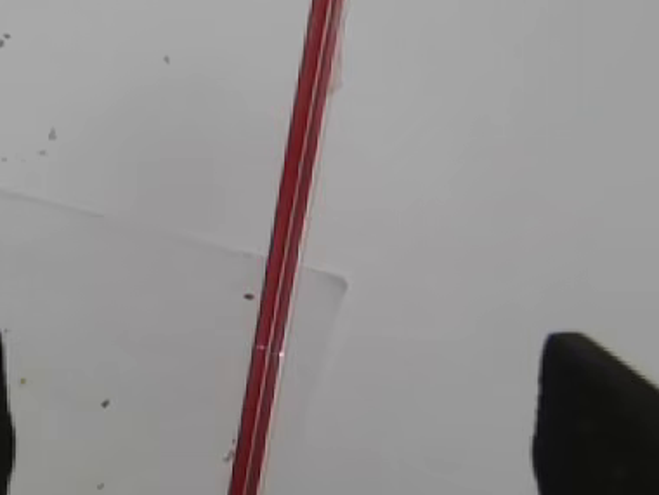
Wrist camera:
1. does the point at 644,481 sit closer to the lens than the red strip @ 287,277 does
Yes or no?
yes
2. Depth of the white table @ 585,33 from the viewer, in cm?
29.7
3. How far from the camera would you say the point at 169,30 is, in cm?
27.4
